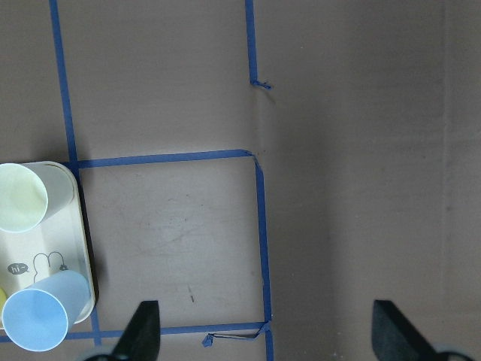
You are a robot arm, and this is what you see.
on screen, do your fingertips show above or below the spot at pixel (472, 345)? In the photo, the fingertips are above the spot at pixel (472, 345).
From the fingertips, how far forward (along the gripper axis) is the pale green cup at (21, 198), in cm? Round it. Approximately 30 centimeters.
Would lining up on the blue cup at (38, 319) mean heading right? no
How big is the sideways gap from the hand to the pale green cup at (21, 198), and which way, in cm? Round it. 30 centimeters to the left, roughly.
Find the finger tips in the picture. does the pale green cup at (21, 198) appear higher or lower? In the picture, the pale green cup at (21, 198) appears higher than the finger tips.
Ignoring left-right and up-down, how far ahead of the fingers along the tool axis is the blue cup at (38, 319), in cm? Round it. 26 centimeters more.
